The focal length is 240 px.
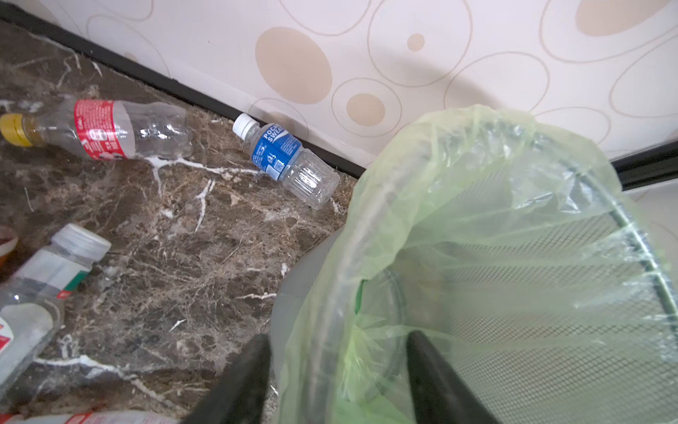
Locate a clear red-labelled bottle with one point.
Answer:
(109, 129)

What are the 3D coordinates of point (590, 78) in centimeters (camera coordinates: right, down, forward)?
(25.5, -12.4, 23.9)

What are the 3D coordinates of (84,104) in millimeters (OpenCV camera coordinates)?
(-266, -103, 247)

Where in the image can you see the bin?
(385, 190)

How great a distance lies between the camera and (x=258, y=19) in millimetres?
268

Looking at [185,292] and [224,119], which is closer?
[185,292]

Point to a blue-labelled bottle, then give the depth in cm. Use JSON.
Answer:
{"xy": [282, 154], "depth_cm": 31.7}

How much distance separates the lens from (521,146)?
13.8 cm

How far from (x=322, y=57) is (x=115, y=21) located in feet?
0.909

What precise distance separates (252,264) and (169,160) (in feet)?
0.565

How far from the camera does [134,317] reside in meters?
0.267

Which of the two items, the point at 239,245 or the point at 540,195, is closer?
the point at 540,195

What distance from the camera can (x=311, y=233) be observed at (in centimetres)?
37.0

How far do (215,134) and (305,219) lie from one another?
0.178m

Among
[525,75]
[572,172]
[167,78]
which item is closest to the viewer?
[572,172]

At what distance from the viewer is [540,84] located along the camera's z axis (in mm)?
256

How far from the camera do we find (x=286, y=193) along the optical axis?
371 mm

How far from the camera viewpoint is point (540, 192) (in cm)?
14.9

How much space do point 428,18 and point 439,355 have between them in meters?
0.270

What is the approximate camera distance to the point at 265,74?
1.094ft
